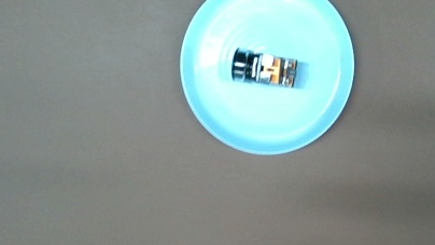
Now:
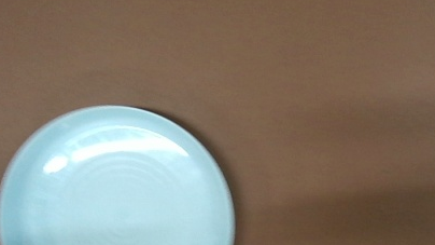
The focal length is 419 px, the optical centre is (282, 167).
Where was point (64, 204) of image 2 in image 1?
[226, 49]
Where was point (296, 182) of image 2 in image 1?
[402, 64]
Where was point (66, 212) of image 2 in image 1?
[226, 56]
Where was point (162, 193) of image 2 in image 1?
[300, 54]
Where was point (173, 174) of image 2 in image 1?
[312, 40]
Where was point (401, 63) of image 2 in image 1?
out of view
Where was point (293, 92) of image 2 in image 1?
out of view
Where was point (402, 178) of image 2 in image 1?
out of view
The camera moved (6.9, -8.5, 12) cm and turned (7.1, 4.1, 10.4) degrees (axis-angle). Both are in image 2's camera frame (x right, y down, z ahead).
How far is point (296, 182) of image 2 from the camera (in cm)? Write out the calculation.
In image 1: (402, 64)
Lens distortion: small
Without the rotation = (402, 64) rotated by (-7.1, -4.1, -10.4) degrees = (353, 102)
Parallax in y = 102 - 182 = -80 px
Pixels from centre = 102 - 167 = -65 px
Depth = (focal length × move down - pixels from centre × move ahead) / parallax = (419 × (-8.5) - (-65) × 12) / (-80) = (-3561.5 - (-780)) / (-80) = -2781.5 / (-80) = 34.8 cm
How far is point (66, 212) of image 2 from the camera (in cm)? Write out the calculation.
In image 1: (226, 56)
Lens distortion: small
Without the rotation = (226, 56) rotated by (-7.1, -4.1, -10.4) degrees = (183, 123)
Parallax in x = 183 - 66 = 117 px
Pixels from centre = 183 - 282 = -99 px
Depth = (focal length × move right - pixels from centre × move ahead) / parallax = (419 × 6.9 - (-99) × 12) / 117 = (2891.1 - (-1188)) / 117 = 4079.1 / 117 = 34.9 cm
